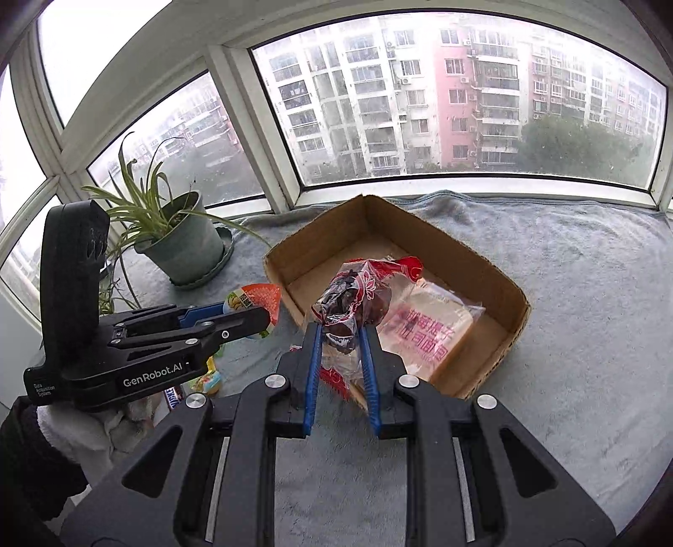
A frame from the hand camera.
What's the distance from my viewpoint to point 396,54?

27.0 cm from the camera.

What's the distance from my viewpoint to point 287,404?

7.0 cm from the camera.

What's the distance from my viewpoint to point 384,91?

32.1 cm from the camera.

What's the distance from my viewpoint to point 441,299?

22.0 cm from the camera.

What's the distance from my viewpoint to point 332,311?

12.3 cm from the camera.

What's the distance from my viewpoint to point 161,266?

36.5 cm from the camera.

